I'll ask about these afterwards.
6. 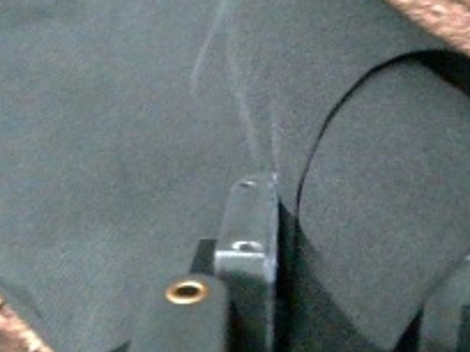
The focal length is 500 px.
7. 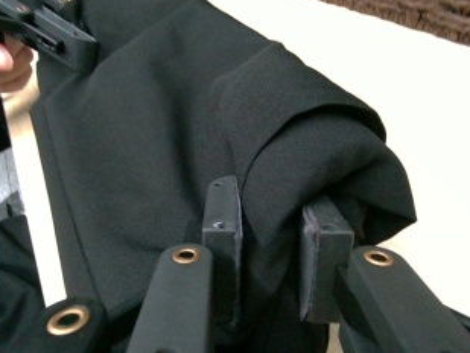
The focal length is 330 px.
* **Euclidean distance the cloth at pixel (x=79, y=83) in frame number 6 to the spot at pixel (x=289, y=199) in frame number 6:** 10 centimeters
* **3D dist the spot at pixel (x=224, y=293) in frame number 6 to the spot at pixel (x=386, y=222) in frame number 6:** 3 centimeters
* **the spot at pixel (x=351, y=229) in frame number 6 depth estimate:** 8 centimeters
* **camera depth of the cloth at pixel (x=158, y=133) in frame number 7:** 13 centimeters
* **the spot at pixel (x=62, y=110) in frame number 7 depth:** 19 centimeters
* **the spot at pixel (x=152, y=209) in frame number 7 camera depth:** 11 centimeters
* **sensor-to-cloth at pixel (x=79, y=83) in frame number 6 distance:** 16 centimeters
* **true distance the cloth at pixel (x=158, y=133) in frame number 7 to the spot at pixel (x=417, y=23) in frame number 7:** 15 centimeters
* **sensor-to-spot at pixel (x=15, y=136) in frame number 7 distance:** 28 centimeters
